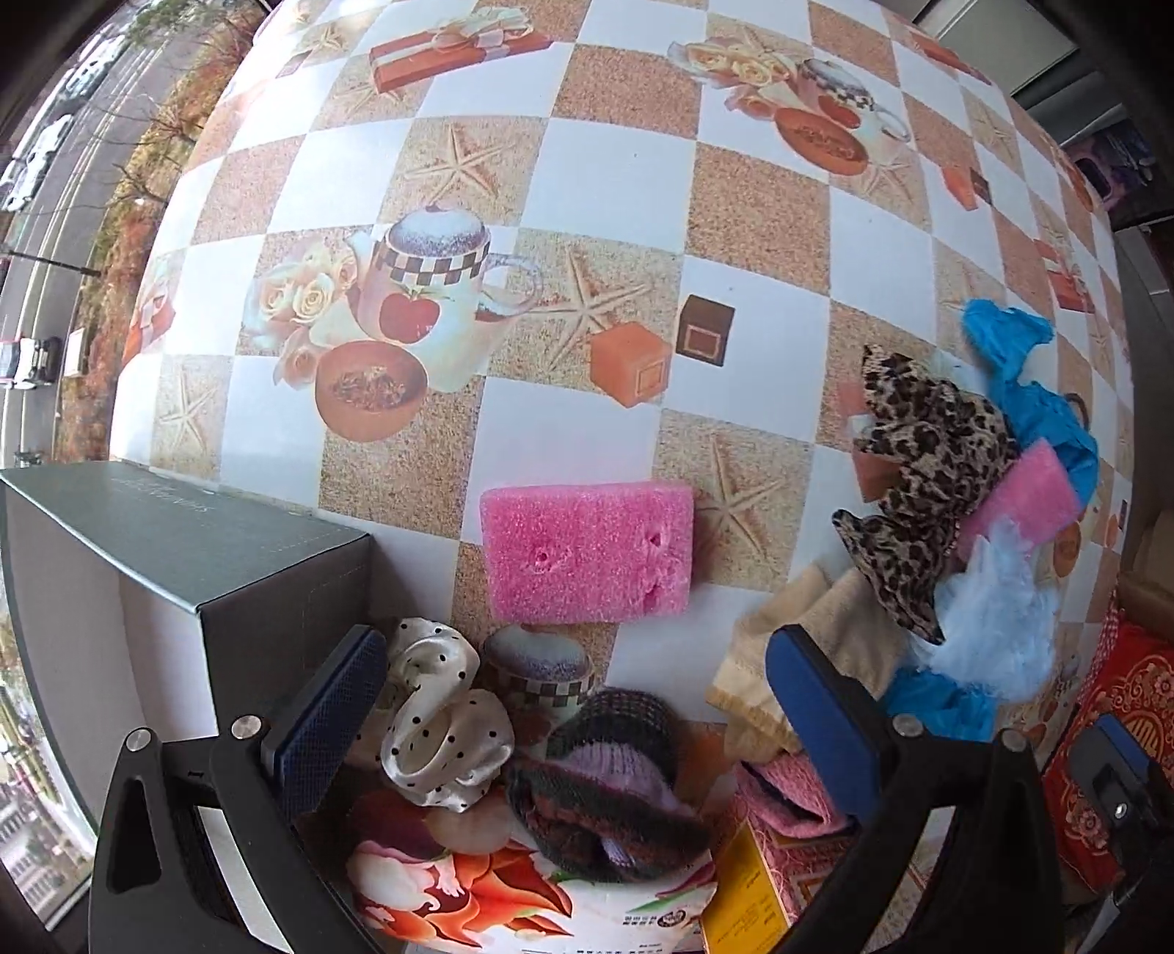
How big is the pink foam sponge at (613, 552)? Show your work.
Actual size: about 6.9 cm
Edge pixels: (485, 557), (691, 549)
Apparent size = sqrt((691 - 485)^2 + (557 - 549)^2) = 206 px
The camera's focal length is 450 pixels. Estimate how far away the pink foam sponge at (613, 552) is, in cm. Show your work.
Distance from the camera = focal length * actual size / apparent size = 450 * 6.9 / 206 = 15.1 cm
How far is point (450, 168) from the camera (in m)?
0.149
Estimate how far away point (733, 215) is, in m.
0.152
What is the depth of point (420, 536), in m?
0.165
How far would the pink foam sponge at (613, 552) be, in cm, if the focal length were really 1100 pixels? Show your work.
Distance from the camera = focal length * actual size / apparent size = 1100 * 6.9 / 206 = 36.8 cm
